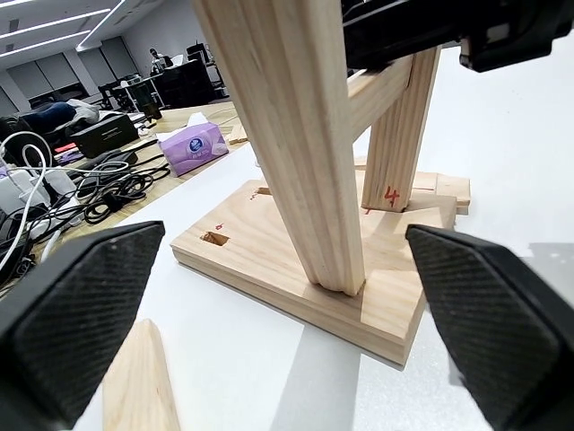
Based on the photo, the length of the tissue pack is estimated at 11.5 cm.
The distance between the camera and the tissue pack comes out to 52.6 cm.
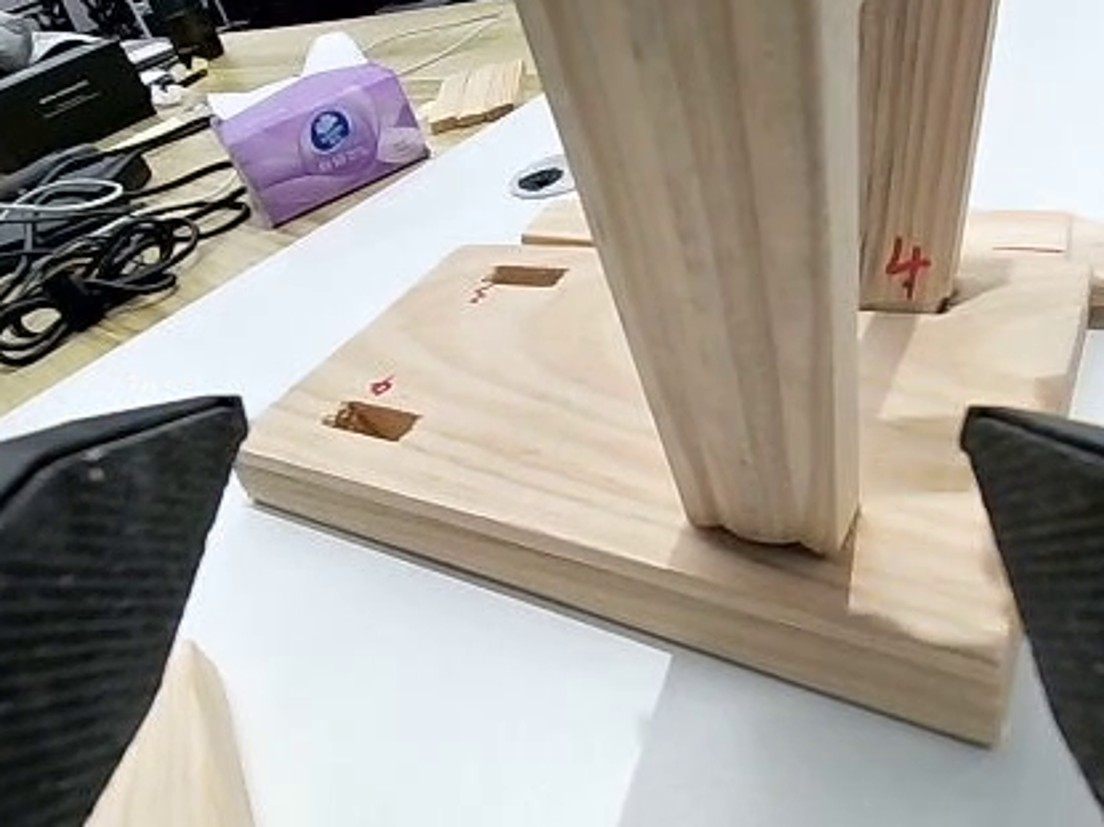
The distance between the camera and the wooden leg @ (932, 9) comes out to 18.1 cm.
